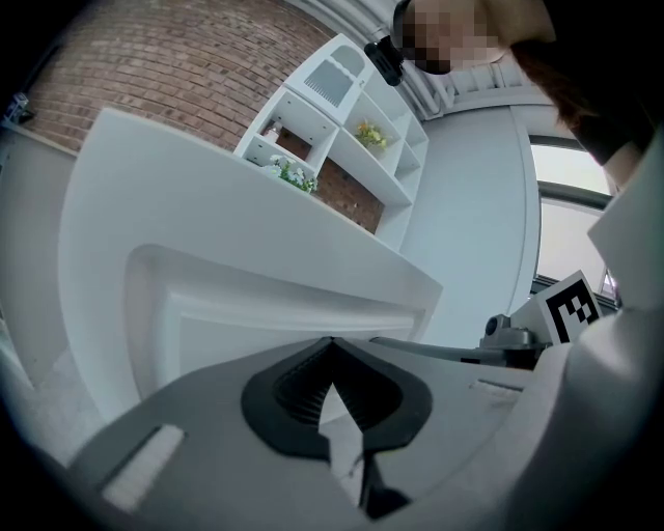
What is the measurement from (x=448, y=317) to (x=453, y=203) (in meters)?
0.859

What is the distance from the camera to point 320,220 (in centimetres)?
9.2

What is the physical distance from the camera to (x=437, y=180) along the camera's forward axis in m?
1.146

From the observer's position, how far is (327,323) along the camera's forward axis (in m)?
0.111

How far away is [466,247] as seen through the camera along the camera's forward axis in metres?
0.888

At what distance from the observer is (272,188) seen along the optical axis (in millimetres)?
73

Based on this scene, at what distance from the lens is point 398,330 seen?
6.12 inches

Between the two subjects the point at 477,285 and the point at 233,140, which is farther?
the point at 477,285

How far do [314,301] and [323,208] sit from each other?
0.061 metres

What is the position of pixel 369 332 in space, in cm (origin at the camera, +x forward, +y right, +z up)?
(13.3, 3.4, -6.4)

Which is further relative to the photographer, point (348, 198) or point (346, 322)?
point (348, 198)

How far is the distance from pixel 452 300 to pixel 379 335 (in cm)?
107.0

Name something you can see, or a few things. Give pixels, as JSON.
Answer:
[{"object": "brick wall", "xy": [156, 74]}]

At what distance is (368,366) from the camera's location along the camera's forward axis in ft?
0.232

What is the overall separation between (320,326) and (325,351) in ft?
0.059

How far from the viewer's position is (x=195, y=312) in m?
0.067

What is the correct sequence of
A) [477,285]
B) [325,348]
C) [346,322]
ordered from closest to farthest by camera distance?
[325,348]
[346,322]
[477,285]

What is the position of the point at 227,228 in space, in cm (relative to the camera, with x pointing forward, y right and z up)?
(6.5, -5.0, 1.6)
